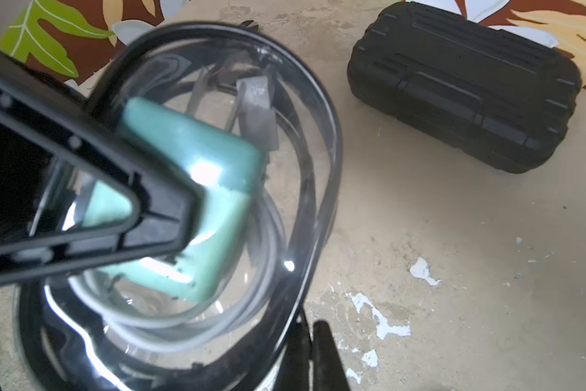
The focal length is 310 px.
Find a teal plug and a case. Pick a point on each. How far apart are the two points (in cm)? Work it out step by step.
Teal plug: pixel (208, 155), depth ≈ 8.4 cm
Case: pixel (466, 81), depth ≈ 34.6 cm
Offset across the image ≈ 22.3 cm
Depth offset = 34.6 − 8.4 = 26.2 cm
Straight-line distance = √(offset across the image² + depth offset²) = √(22.3² + 26.2²) = 34.4 cm
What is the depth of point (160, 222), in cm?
7.8
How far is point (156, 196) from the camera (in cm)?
7.8
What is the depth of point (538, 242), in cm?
33.1
